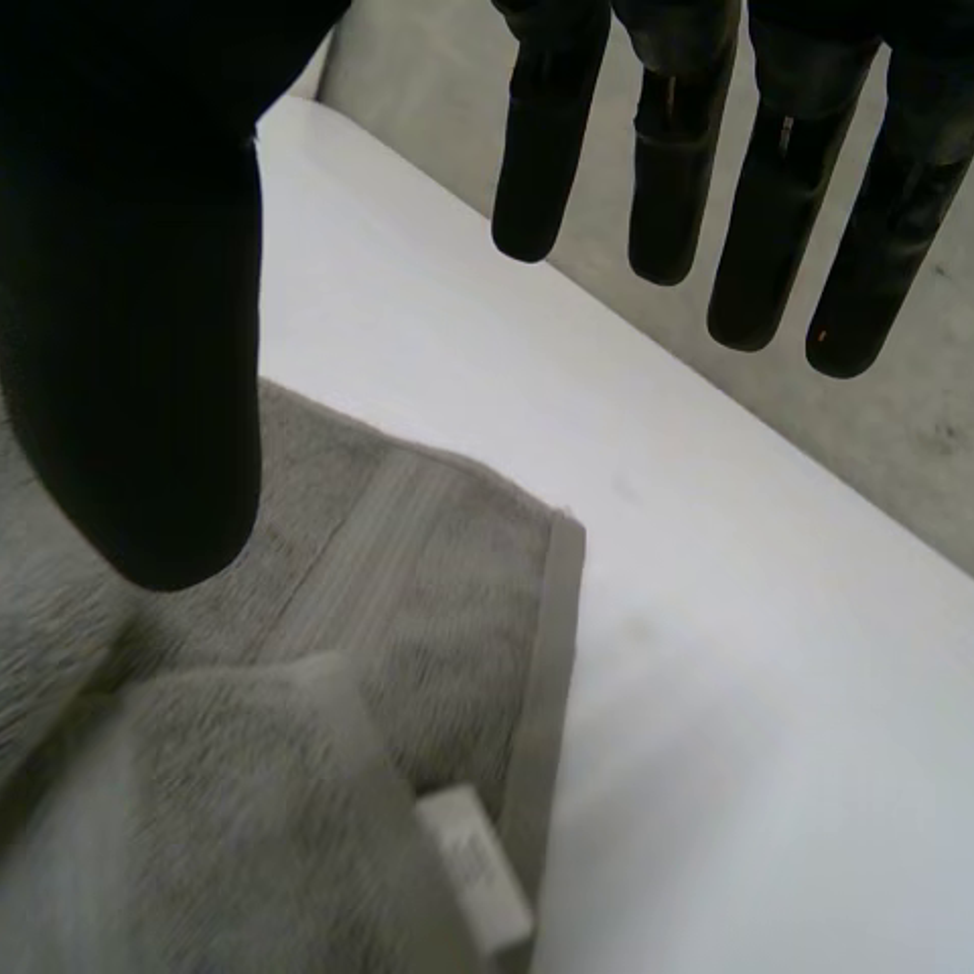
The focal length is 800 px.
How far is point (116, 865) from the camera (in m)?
0.18
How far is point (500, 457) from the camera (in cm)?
42.9
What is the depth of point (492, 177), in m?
0.81
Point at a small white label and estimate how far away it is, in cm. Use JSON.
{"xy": [475, 863], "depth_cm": 22.1}
